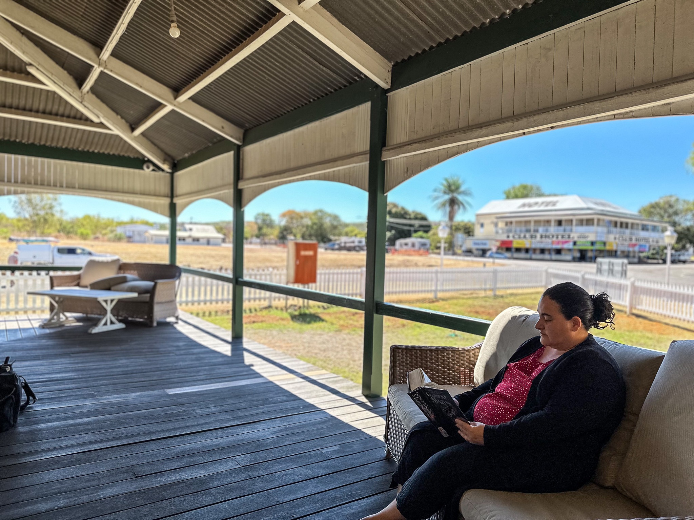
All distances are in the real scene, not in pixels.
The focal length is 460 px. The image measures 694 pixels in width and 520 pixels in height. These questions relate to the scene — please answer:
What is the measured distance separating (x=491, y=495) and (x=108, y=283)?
7.28 metres

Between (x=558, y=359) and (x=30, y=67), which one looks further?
(x=30, y=67)

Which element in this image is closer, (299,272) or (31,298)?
(31,298)

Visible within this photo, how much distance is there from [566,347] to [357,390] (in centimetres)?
279

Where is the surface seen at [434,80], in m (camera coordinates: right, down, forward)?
(0.68, -1.40, 3.56)

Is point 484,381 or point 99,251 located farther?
point 99,251

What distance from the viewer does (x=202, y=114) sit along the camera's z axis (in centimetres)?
594

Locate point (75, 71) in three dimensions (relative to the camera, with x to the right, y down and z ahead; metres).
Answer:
(-3.57, -2.48, 6.05)

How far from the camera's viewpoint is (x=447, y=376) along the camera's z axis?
9.75 feet

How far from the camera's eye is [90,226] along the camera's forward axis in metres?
20.6

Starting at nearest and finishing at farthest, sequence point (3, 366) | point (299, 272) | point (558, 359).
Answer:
point (558, 359), point (3, 366), point (299, 272)

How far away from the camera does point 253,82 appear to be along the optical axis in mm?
4957

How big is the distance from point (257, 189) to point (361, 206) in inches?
1146

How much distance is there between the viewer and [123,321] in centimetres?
785

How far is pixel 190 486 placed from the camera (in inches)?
99.3

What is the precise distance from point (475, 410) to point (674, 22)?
6.86 ft

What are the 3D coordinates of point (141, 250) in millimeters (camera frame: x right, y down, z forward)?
(-9481, -446, 21219)

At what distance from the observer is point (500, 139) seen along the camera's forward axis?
121 inches

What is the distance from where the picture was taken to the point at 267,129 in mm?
5762

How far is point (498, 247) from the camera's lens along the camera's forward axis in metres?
26.5

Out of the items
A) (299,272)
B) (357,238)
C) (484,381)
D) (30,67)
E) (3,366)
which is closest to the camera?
(484,381)

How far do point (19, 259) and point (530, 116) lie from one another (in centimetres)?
1899

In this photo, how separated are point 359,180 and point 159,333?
4245 mm
